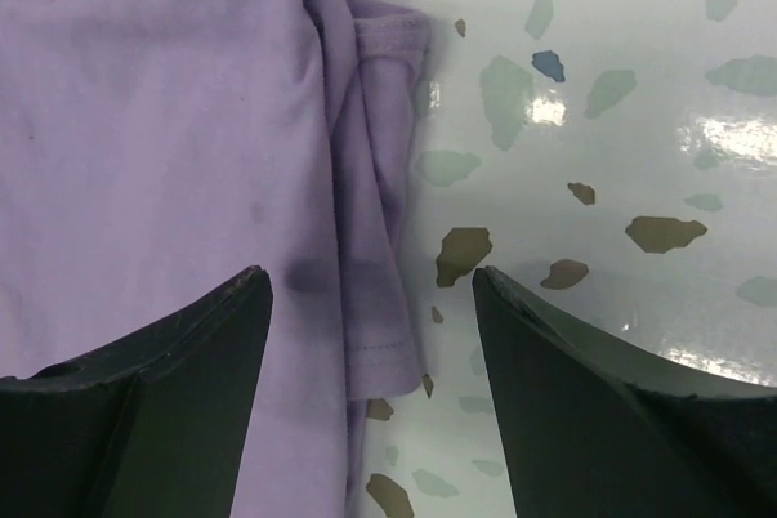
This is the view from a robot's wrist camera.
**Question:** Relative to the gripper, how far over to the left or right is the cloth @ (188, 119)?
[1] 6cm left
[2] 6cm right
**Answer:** 1

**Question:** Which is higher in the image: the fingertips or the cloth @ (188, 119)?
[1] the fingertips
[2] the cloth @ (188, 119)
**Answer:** 2

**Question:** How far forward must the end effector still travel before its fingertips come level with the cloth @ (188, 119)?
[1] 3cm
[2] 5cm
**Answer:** 2

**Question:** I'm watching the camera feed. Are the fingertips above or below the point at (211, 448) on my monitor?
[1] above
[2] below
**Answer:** 1

